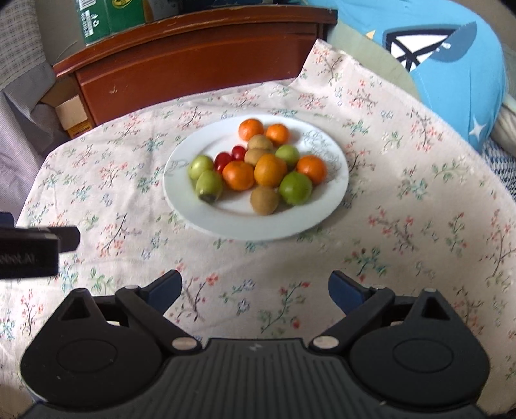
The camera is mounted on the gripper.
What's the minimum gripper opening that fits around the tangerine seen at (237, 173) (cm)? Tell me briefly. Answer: Maybe 3.0 cm.
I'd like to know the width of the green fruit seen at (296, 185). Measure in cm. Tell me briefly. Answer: Looks like 2.9 cm.
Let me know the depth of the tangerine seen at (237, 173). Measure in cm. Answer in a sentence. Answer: I'd say 22.7 cm.
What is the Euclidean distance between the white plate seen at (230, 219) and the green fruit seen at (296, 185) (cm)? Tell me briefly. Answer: Approximately 6.7 cm.
